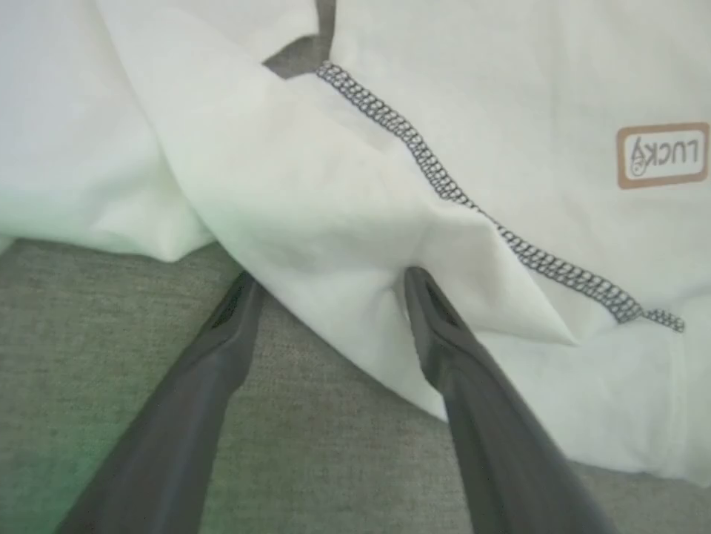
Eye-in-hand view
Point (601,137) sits 153 millimetres from the camera.
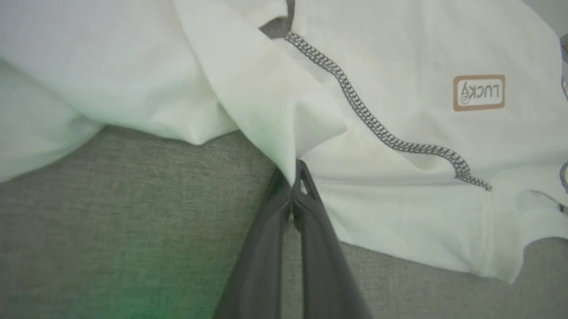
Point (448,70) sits 155 millimetres from the camera.
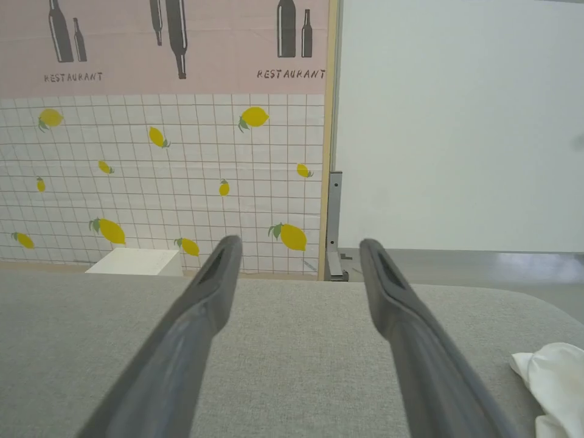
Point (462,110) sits 910 millimetres from the camera.
